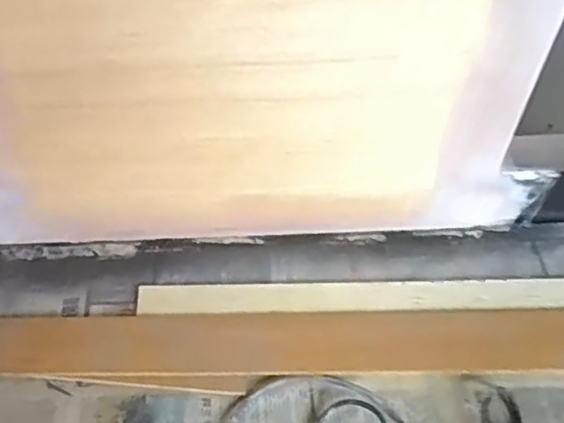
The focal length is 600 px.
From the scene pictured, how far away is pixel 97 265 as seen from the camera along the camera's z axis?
787mm

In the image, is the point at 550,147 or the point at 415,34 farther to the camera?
the point at 550,147

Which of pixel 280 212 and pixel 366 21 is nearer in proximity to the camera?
pixel 366 21

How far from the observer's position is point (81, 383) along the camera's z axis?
660mm

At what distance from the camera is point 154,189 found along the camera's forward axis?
78.7cm

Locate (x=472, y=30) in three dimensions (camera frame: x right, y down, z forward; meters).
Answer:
(0.181, -0.174, 0.668)

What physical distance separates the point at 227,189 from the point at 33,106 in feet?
0.872

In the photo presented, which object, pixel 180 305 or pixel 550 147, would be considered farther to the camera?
pixel 550 147

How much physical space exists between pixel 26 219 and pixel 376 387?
1.616 ft

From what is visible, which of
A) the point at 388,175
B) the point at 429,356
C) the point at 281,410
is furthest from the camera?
the point at 388,175

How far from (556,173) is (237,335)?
43.3cm

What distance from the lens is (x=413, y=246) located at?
84.2cm

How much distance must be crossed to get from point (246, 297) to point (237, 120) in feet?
0.713

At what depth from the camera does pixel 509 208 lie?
844mm

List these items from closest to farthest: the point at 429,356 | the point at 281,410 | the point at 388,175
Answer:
the point at 281,410, the point at 429,356, the point at 388,175

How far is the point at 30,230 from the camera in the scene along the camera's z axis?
78.8 cm

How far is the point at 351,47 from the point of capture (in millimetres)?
673

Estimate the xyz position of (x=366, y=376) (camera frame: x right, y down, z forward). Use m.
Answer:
(0.095, 0.187, 0.691)

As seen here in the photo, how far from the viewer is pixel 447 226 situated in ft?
2.811

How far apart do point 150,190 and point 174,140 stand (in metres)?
0.084

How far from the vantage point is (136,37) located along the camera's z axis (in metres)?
0.639

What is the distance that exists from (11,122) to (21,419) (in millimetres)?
340

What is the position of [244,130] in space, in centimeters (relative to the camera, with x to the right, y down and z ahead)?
(-4.7, -9.5, 74.4)
